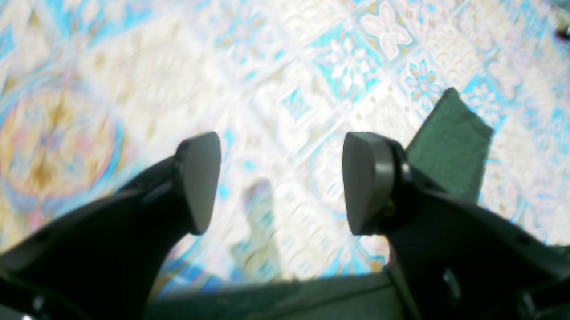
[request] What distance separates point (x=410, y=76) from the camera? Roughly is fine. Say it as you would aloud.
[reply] Thirty-two centimetres.
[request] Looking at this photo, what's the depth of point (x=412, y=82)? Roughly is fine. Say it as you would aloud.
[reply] Thirty-two centimetres.
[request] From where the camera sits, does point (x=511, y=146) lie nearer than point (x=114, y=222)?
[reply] No.
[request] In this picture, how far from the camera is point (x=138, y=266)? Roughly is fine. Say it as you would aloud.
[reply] Seven centimetres.
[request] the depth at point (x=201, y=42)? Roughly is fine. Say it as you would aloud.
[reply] Twenty-two centimetres.
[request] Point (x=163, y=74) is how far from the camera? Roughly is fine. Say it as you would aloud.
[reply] Twenty-one centimetres.
